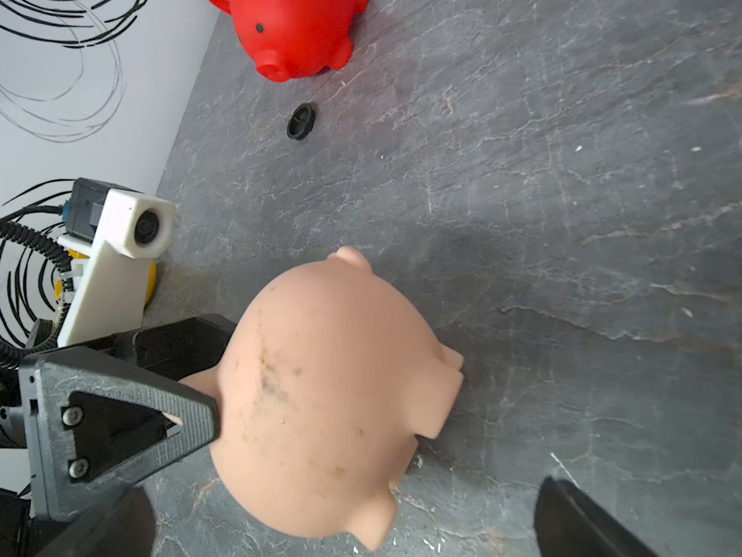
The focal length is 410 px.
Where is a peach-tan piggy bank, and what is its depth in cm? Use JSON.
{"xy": [336, 378], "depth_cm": 14.8}
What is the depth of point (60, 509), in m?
0.172
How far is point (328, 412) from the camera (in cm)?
14.7
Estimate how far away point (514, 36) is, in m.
0.256
